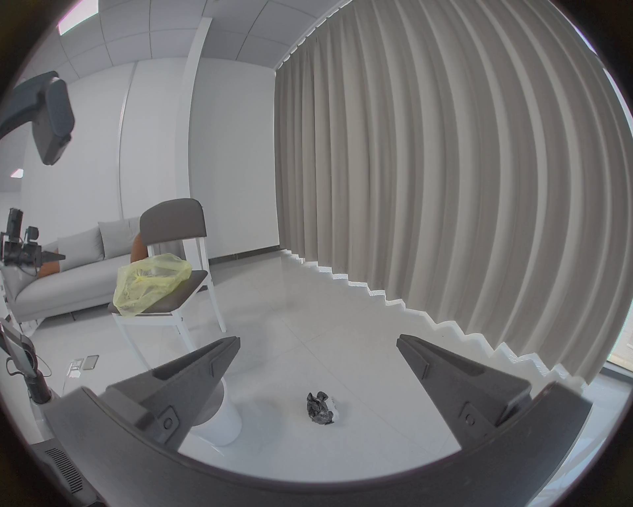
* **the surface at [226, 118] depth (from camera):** 173.7 cm
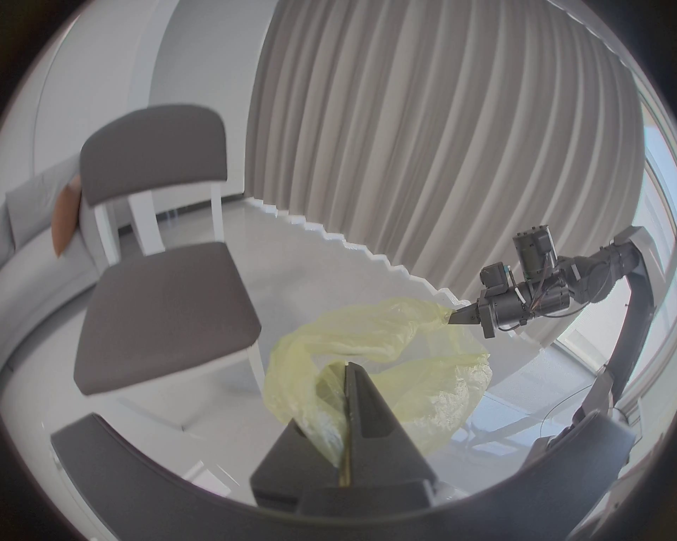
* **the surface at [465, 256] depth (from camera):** 113.5 cm
